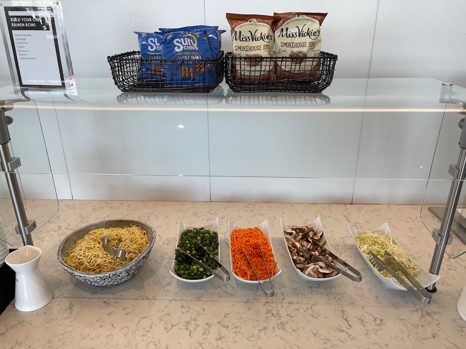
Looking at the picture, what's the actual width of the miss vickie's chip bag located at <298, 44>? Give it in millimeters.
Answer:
121
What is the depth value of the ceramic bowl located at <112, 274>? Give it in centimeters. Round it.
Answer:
123
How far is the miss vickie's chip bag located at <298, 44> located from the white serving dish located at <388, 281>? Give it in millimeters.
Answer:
734
